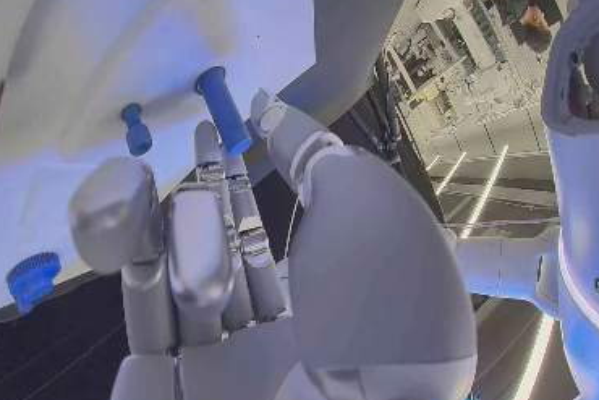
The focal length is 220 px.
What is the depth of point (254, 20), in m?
0.113
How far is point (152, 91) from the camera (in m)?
0.099
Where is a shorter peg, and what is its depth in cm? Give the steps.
Position in the image: (133, 127)
Endpoints: (128, 104), (143, 154)
Size in pixels = √((143 − 128)² + (154 − 104)²) = 52 px
Physical size ≈ 2.3 cm
Depth = focal length × physical size / size in pixels = 220 × 2.3 / 52 = 9.7 cm
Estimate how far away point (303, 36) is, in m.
0.162
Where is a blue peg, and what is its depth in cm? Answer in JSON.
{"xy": [222, 109], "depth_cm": 11.5}
